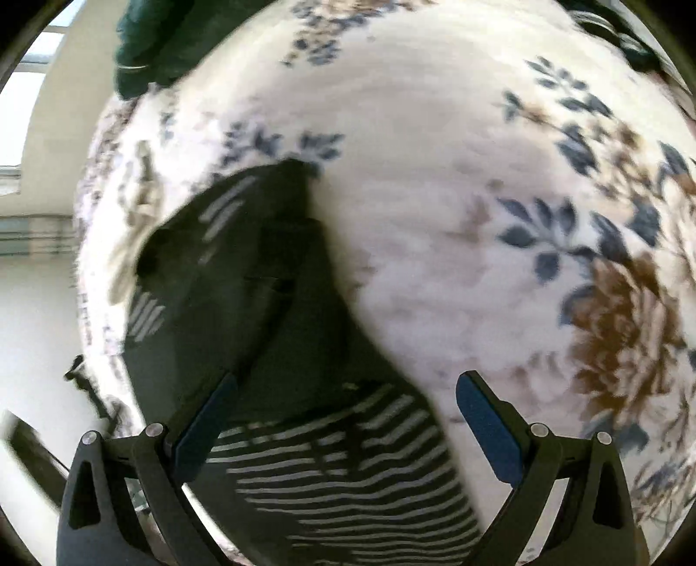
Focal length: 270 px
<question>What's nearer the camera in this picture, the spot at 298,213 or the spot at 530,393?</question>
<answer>spot at 530,393</answer>
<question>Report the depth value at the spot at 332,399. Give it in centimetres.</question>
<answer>23.3</answer>
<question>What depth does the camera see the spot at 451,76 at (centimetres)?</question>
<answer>18.2</answer>
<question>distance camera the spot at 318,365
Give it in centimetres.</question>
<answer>23.3</answer>
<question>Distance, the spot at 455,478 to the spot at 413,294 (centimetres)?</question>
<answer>18.1</answer>
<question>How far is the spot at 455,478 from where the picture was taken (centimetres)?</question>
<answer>19.2</answer>
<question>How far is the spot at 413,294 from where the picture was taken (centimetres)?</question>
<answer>21.7</answer>
